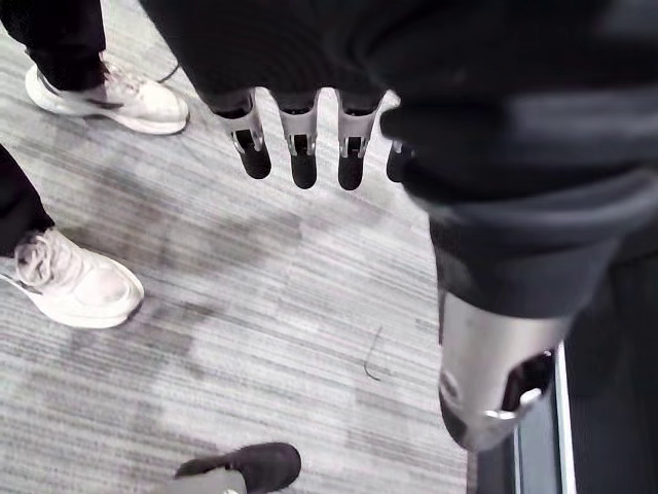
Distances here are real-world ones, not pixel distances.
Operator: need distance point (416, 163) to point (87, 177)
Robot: 71.4 centimetres
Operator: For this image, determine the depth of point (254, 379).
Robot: 54.3 centimetres
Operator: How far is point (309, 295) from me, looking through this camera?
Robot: 64.1 centimetres
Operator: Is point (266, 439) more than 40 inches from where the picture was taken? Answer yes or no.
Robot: no
